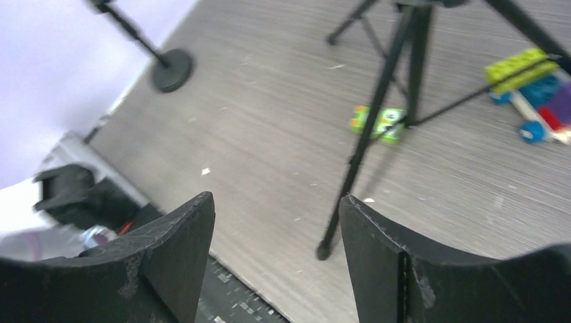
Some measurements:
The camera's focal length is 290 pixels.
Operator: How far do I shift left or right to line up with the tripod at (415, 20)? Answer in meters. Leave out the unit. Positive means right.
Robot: 0.106
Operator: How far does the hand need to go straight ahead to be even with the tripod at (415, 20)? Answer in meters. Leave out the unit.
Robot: 0.146
